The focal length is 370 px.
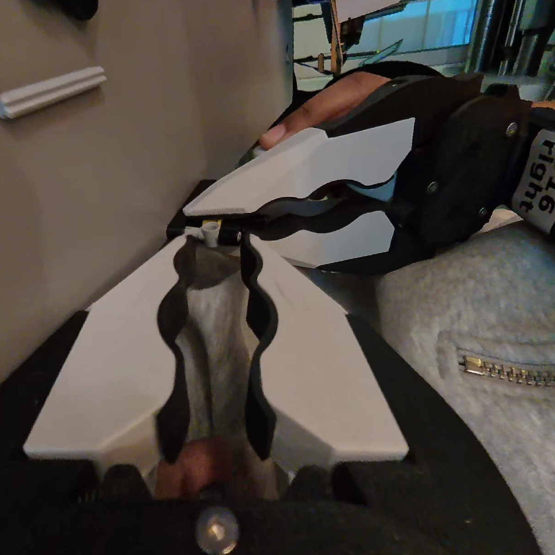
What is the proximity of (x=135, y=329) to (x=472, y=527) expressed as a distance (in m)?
0.073

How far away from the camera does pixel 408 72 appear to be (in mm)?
211

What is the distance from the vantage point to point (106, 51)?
0.333 feet

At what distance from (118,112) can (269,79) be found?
32.0cm

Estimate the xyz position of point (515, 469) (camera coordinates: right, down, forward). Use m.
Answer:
(0.081, 0.068, 0.145)

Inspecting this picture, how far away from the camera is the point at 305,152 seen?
151mm

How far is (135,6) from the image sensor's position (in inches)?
4.59

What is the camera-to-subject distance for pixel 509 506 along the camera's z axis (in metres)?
0.063

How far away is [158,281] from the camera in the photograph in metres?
0.103

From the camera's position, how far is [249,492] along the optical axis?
0.110m

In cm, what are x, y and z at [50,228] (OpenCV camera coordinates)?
(-5.6, -1.2, 8.1)

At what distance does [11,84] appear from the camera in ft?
0.225

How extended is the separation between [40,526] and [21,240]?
55 millimetres

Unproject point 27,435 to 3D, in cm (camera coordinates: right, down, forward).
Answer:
(-4.6, 2.8, 5.9)

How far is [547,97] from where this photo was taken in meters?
3.618
